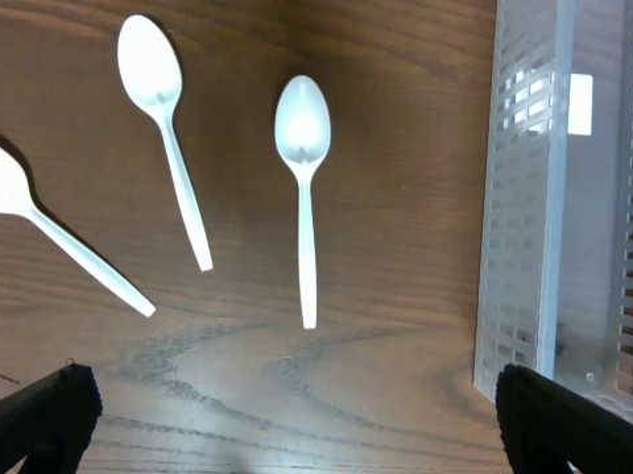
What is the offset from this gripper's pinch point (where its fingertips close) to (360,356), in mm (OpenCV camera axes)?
(37, 50, 208)

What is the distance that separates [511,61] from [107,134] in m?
0.278

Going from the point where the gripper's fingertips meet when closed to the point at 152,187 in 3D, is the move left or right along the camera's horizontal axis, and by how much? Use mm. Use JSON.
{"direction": "left", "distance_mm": 104}

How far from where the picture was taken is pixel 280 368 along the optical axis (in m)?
0.294

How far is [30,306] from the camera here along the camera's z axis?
0.267 m

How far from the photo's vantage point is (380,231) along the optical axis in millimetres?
306

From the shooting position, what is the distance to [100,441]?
0.899ft

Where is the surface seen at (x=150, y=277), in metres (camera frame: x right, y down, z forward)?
(-0.111, 0.027, 0.280)

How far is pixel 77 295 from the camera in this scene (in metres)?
0.272

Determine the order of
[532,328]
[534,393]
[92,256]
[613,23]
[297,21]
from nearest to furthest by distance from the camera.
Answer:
[534,393], [532,328], [92,256], [297,21], [613,23]

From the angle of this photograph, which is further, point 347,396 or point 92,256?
point 347,396

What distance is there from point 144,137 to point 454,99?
8.69 inches

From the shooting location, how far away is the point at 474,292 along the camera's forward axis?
0.317m

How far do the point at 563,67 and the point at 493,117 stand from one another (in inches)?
3.14

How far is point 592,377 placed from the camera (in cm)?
33.1

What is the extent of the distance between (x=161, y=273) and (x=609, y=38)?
1.226 feet

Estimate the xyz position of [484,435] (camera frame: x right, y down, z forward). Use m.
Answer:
(0.122, 0.145, 0.317)

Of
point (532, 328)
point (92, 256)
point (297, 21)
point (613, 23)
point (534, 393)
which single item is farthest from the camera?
point (613, 23)

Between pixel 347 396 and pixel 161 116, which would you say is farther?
pixel 347 396

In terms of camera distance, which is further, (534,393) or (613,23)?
(613,23)

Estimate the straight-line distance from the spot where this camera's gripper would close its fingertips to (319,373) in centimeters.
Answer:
21.2

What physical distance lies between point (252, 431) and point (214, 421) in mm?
27

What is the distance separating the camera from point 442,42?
316 mm

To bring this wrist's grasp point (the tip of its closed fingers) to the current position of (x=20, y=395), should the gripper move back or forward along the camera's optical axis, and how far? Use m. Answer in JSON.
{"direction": "back", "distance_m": 0.023}

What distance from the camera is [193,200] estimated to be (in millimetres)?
284

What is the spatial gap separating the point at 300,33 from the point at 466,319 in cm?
23.6

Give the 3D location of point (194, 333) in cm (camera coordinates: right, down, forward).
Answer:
(-8.3, 6.5, 28.4)
